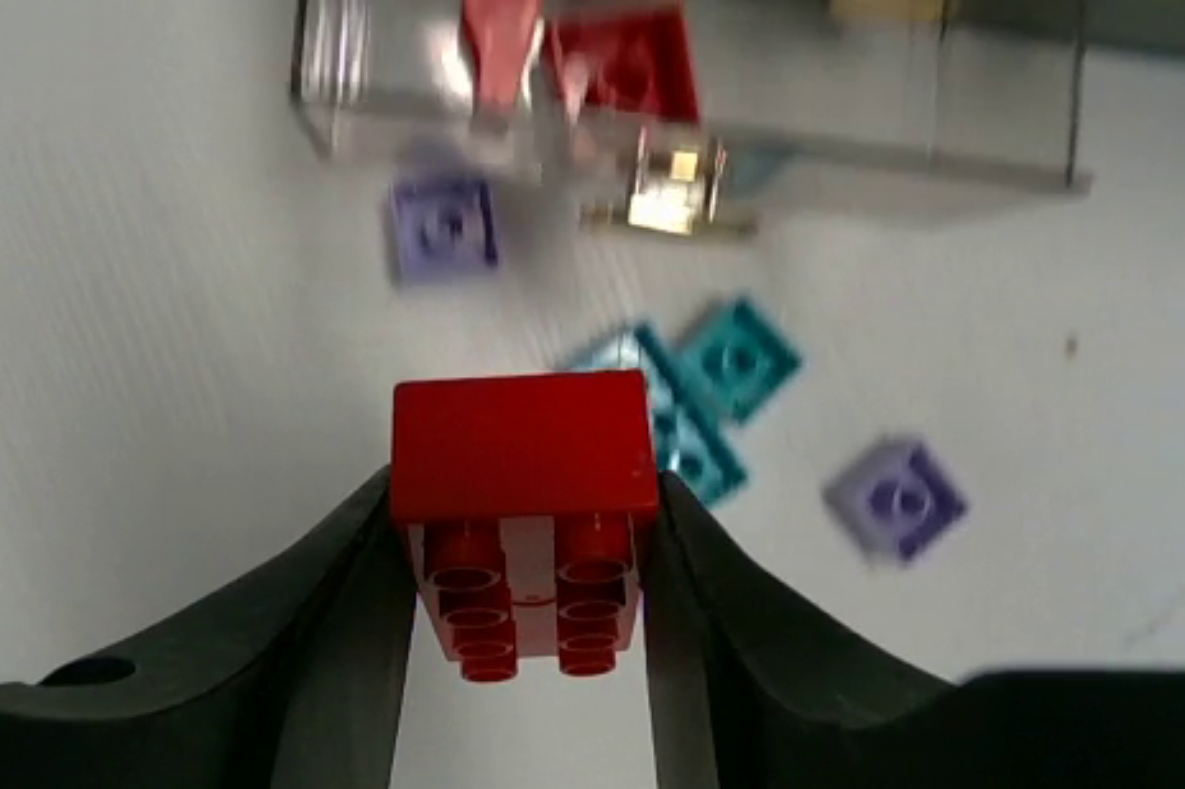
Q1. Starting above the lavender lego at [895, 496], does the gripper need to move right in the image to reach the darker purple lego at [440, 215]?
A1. no

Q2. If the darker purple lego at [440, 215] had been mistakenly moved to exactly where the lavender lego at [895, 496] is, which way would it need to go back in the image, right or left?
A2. left

